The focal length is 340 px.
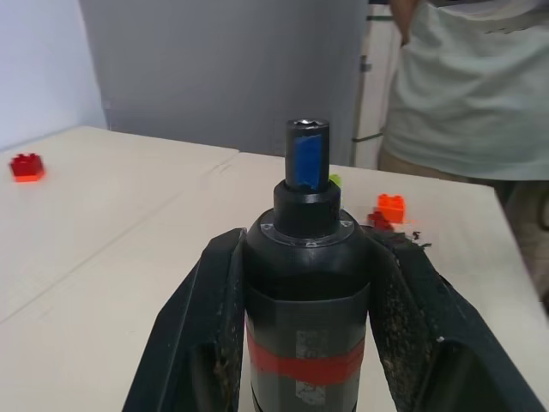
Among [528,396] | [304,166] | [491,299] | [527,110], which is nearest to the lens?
[528,396]

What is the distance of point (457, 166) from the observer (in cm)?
72.7

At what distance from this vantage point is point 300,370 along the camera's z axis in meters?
0.09

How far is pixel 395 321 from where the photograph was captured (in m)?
0.07

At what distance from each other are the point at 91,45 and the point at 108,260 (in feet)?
2.22

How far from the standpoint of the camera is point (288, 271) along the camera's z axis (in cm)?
7.7

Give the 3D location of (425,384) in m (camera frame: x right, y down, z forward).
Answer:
(0.028, 0.033, 0.062)

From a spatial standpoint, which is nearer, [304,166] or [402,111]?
[304,166]

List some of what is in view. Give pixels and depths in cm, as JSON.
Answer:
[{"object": "electric screwdriver", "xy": [306, 284], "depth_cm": 7.7}, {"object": "person", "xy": [455, 77], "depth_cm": 63.9}]

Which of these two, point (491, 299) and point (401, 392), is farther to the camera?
point (491, 299)

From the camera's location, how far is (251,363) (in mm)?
96

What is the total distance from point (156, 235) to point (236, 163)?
0.762 feet

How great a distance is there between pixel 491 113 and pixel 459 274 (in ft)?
1.49

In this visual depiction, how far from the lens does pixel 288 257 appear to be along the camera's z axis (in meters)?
0.08

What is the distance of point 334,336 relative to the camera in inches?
3.23

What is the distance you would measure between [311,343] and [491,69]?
27.33 inches

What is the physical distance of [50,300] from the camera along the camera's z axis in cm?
28.4

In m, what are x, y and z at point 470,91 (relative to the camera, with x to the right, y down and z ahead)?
(0.364, -0.216, 0.631)
